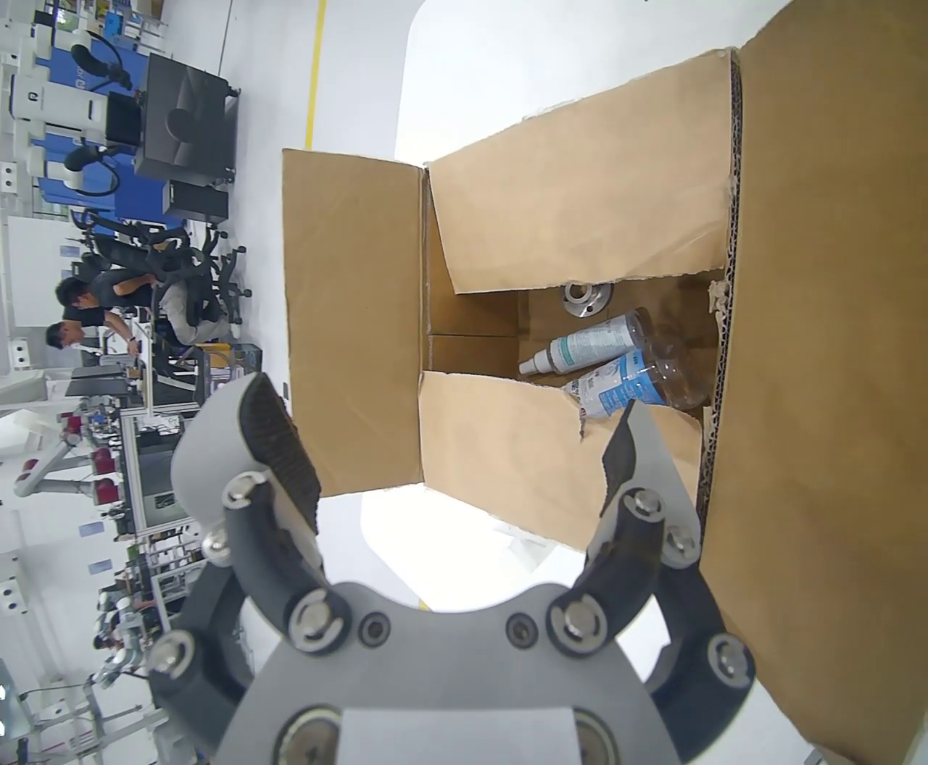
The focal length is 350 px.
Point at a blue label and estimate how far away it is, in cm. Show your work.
Position in the image: (636, 386)
Opposite edges: (599, 398), (649, 377)
Size in pixels = √((649 - 599)² + (398 - 377)²) = 54 px
Actual size ≈ 4.4 cm
Depth = focal length × actual size / size in pixels = 350 × 4.4 / 54 = 28.5 cm
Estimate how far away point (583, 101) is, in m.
0.21
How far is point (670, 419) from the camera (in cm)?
19.7
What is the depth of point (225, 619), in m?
0.07
